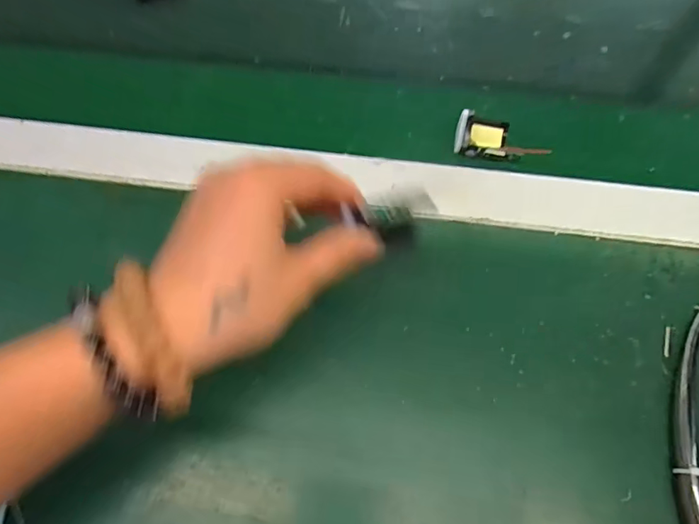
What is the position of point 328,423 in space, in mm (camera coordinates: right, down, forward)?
(-14, 99, 305)

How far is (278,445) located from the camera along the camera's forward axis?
0.29 m

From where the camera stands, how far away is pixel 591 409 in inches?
12.57

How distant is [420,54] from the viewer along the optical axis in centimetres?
47.2

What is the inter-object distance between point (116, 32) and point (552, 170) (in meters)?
0.43

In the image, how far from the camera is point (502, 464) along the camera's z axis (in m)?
0.30

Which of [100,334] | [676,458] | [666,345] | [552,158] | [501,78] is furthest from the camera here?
[501,78]

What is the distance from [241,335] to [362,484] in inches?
5.23

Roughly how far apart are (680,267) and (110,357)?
1.232 ft

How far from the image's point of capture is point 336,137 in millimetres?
423

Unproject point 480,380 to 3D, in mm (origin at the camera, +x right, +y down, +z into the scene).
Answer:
(82, 75, 323)

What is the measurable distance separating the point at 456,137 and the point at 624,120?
0.16 meters

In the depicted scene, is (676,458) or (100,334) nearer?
(100,334)

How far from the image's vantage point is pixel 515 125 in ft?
1.42

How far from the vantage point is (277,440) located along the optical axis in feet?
0.97

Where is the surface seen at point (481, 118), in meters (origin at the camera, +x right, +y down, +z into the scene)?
(0.111, -0.123, 0.434)

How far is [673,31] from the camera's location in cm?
51.6

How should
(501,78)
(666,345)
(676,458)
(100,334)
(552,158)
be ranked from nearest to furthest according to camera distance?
(100,334)
(676,458)
(666,345)
(552,158)
(501,78)

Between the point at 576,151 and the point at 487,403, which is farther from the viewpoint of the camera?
the point at 576,151

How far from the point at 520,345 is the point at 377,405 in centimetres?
10.3

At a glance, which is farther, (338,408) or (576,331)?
(576,331)

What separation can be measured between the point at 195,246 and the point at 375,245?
0.325 feet

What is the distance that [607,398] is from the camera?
32.3 cm
